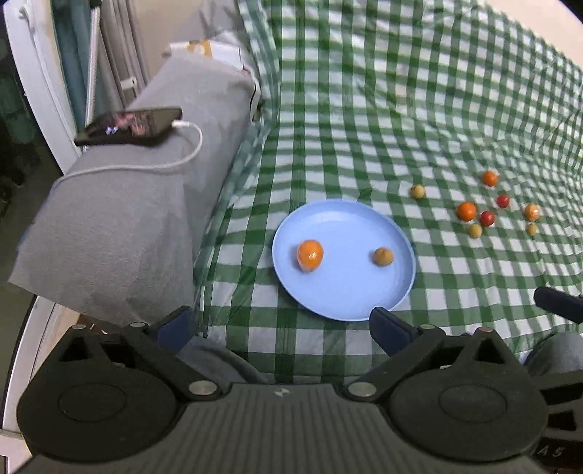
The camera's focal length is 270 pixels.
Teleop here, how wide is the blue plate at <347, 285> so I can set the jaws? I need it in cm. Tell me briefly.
The width of the blue plate at <347, 285> is 19.4 centimetres.
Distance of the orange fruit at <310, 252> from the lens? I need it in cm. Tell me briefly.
The distance between the lens and the orange fruit at <310, 252> is 34.2 centimetres.
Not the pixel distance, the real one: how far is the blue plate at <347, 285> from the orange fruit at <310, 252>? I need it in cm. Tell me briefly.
Going straight from the blue plate at <347, 285> to the orange fruit at <310, 252> covers 6.5 centimetres.
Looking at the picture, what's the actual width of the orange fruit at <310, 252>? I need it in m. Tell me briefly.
Measured across, the orange fruit at <310, 252> comes to 0.035 metres.
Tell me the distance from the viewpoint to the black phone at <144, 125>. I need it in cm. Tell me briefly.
In this image, the depth of the black phone at <144, 125> is roughly 28.1 centimetres.
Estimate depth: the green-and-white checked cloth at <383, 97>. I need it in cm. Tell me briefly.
The depth of the green-and-white checked cloth at <383, 97> is 57.7 centimetres.
